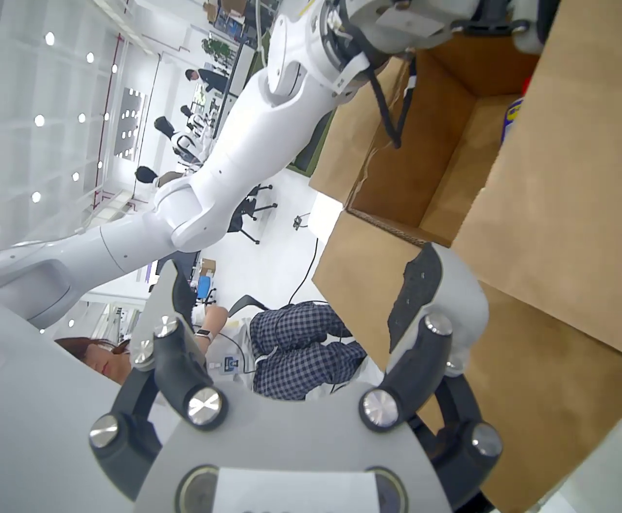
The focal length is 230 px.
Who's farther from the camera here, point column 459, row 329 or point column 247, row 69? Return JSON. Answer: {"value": "point column 247, row 69"}
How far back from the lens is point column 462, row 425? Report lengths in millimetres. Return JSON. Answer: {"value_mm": 66}
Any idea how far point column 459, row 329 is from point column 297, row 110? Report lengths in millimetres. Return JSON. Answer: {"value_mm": 240}
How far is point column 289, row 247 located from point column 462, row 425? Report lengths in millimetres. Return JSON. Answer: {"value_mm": 2069}
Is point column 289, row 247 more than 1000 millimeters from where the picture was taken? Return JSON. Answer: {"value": true}
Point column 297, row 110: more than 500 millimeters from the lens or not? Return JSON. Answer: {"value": false}
